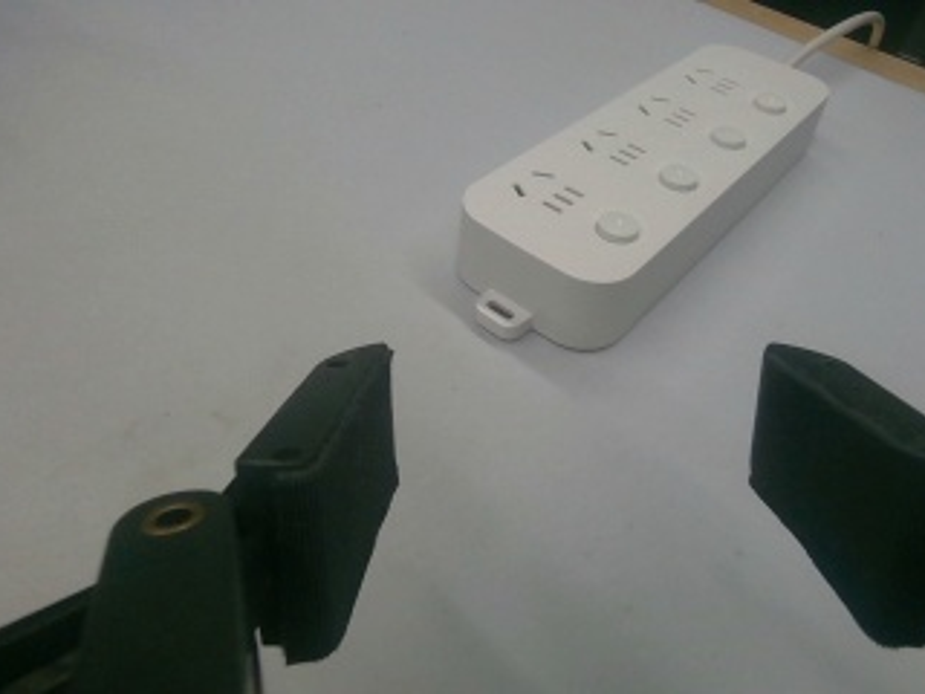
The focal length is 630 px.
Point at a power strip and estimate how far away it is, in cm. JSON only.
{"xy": [605, 209], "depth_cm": 21.4}
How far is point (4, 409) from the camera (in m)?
0.18
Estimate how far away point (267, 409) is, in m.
0.19
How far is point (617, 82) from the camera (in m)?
0.35
